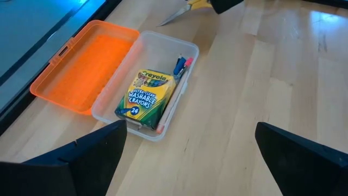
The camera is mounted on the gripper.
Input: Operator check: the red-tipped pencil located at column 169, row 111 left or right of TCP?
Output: left
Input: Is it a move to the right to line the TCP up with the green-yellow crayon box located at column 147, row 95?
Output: no
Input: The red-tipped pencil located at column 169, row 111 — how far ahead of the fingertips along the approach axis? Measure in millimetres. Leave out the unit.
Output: 188
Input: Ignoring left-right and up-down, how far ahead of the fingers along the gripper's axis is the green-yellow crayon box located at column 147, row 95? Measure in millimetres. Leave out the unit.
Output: 193
